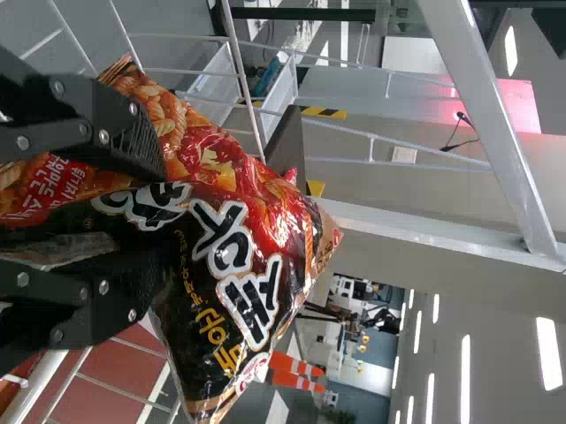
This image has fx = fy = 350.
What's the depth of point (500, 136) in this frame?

178 mm

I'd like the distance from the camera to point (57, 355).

229 mm

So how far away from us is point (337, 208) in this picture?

282 mm

